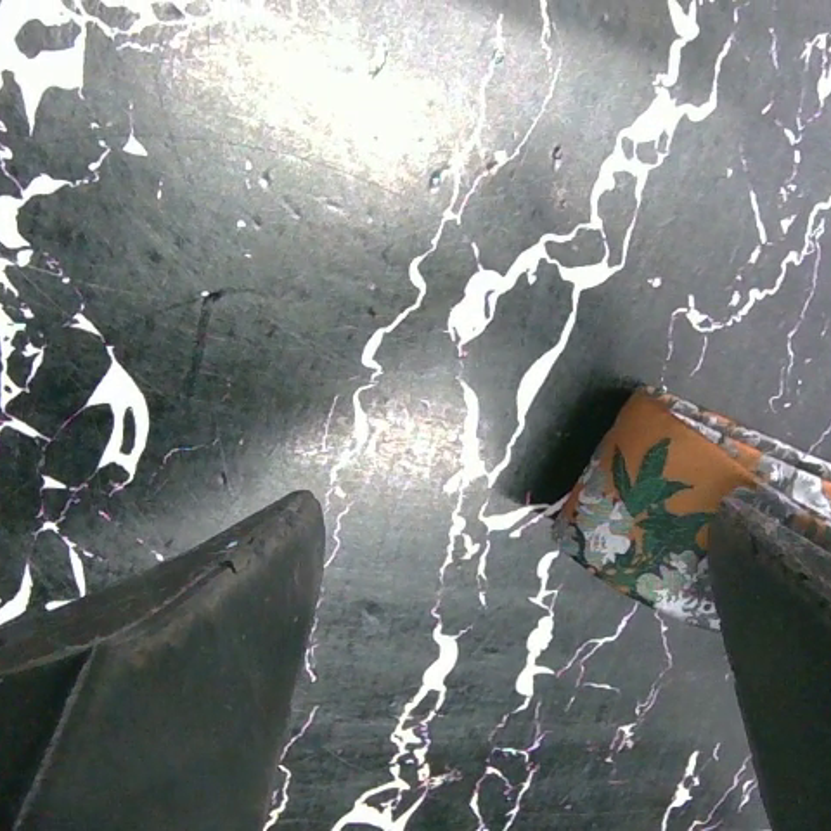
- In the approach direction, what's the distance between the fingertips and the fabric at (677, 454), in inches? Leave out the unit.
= 1.4
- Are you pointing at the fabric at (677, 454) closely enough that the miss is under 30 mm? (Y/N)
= N
